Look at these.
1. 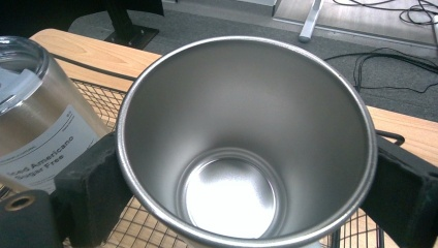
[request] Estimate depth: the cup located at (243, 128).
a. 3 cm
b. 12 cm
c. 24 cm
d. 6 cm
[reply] b
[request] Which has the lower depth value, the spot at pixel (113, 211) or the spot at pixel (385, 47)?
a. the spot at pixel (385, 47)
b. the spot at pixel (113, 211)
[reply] b
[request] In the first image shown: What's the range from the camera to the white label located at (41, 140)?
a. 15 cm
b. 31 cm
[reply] a
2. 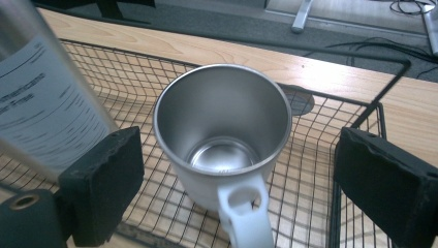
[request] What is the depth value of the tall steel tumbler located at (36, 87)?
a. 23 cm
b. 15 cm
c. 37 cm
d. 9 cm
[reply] b
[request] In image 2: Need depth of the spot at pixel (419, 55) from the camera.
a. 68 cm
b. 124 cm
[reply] b
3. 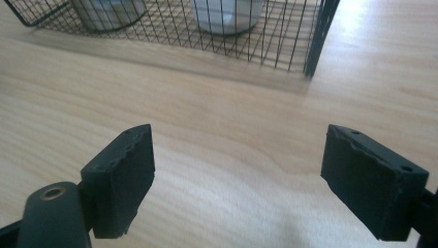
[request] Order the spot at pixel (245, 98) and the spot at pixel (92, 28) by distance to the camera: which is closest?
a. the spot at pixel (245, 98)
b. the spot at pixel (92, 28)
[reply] a
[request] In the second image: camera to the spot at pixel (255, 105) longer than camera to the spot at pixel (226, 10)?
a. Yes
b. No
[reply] b
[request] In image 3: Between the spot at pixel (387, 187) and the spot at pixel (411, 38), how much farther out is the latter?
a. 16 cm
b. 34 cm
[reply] a
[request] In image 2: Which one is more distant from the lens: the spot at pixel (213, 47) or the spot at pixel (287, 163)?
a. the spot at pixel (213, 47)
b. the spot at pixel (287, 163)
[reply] a
